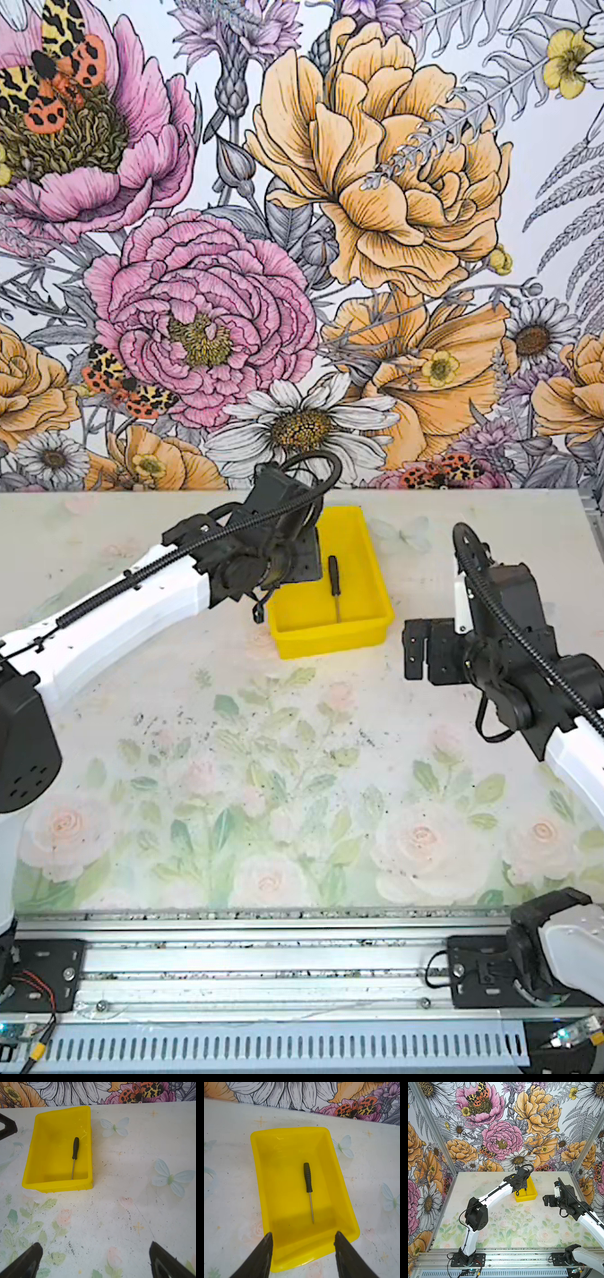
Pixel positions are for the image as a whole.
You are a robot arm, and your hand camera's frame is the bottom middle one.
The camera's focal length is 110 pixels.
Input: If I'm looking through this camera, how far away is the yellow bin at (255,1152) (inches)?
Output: Somewhere near 8.6 inches.
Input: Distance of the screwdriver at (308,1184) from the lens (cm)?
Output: Looks like 28.2 centimetres.
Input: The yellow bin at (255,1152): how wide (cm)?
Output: Maybe 17.5 centimetres.
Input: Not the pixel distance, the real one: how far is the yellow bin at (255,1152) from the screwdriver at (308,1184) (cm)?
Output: Approximately 13.9 centimetres.
